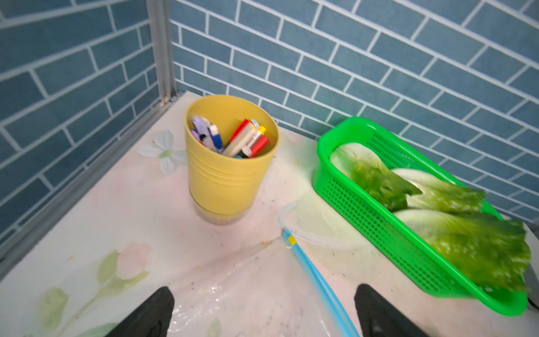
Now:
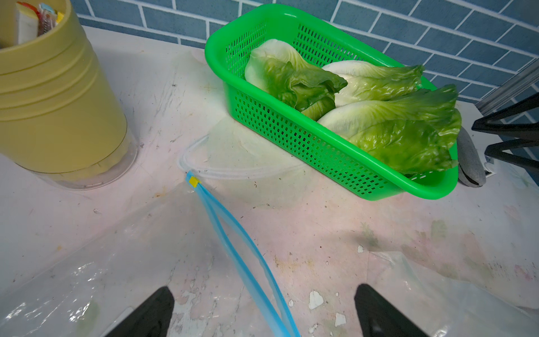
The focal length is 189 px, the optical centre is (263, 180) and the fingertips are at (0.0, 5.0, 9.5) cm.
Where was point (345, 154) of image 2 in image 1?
[421, 251]
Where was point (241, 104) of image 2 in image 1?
[331, 187]
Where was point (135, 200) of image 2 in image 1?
[247, 242]
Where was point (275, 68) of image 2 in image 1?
[365, 169]
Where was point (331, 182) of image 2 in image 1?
[396, 269]
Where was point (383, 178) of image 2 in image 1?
[455, 282]
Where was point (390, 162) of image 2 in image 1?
[462, 269]
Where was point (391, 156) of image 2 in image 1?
[464, 265]
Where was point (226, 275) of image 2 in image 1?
[313, 329]
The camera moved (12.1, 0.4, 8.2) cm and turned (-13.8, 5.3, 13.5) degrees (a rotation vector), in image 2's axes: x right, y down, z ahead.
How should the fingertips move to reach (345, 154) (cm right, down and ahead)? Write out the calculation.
Match in image 1: (421, 251)
Lens distortion: small
With the camera's turn undone = (421, 251) rotated by (13.8, -5.3, -13.5) degrees = (394, 168)
Shift in x = 394 - 345 = 49 px
Pixels from centre = 394 - 263 = 131 px
Depth = (focal length * move right - pixels from centre * move ahead) / shift = (189 * 12.1 - 131 * 8.2) / 49 = (2286.9 - 1074.2) / 49 = 1212.7 / 49 = 24.7 cm
Right of the camera ~ 10.7 cm
Down from the camera ~ -3.2 cm
Offset = (right, down, depth) - fingertips = (10.7, -3.2, 24.7) - (0.0, 5.0, 9.5) = (10.7, -8.2, 15.2) cm
If I closed now, would that point be between the fingertips? no
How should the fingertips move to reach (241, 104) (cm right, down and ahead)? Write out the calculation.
Match in image 1: (331, 187)
Lens distortion: small
With the camera's turn undone = (331, 187) rotated by (13.8, -5.3, -13.5) degrees = (308, 128)
Shift in x = 308 - 241 = 67 px
Pixels from centre = 308 - 263 = 45 px
Depth = (focal length * move right - pixels from centre * move ahead) / shift = (189 * 12.1 - 45 * 8.2) / 67 = (2286.9 - 369) / 67 = 1917.9 / 67 = 28.6 cm
Right of the camera ~ -3.5 cm
Down from the camera ~ -10.8 cm
Offset = (right, down, depth) - fingertips = (-3.5, -10.8, 28.6) - (0.0, 5.0, 9.5) = (-3.5, -15.8, 19.1) cm
If I closed now, would that point be between the fingertips? no
